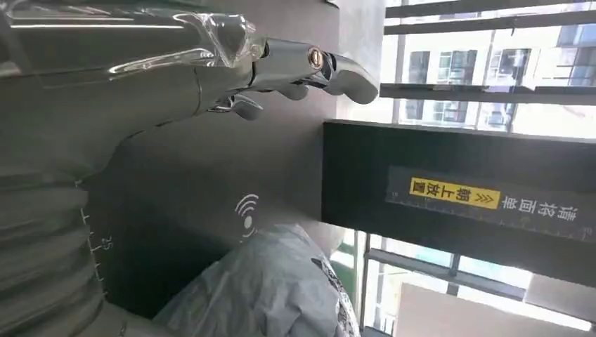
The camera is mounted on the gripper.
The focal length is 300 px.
1. Tell me how far into the scene the point at (561,170) sits, measured from the camera.
[1] 13.3 cm
[2] 28.3 cm
[2]
2. How much distance separates the camera from the point at (502,138)?
[1] 52.9 cm
[2] 30.0 cm
[3] 93.4 cm
[2]
3. Need depth of the point at (409,269) from the camera.
[1] 238.6 cm
[2] 124.3 cm
[1]
4. is the point at (446,234) behind the point at (214,227) depth-wise
[1] Yes
[2] No
[1]
5. How far from the camera would you say the point at (187,137) is?
[1] 20.6 cm
[2] 9.6 cm
[3] 4.5 cm
[1]
